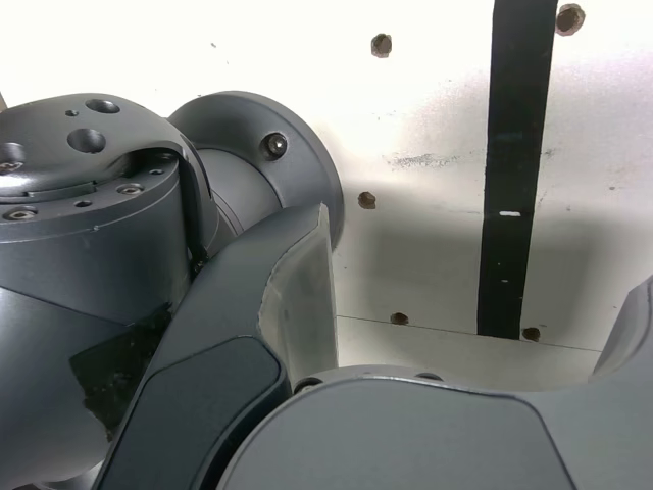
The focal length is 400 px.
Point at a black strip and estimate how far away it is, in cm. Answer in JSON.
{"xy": [522, 25], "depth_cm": 13.8}
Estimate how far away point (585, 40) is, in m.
0.134
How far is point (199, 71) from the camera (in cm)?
18.8
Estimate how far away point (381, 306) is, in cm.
21.7
